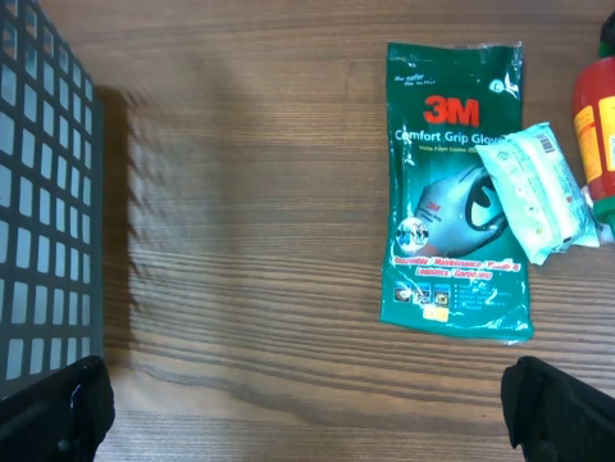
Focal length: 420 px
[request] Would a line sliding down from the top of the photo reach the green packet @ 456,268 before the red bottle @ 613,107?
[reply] no
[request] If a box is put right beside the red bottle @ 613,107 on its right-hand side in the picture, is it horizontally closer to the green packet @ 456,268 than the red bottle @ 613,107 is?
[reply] no
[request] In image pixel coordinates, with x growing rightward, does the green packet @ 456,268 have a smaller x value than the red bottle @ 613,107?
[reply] yes
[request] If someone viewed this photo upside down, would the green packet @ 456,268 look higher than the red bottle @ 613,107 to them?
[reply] yes
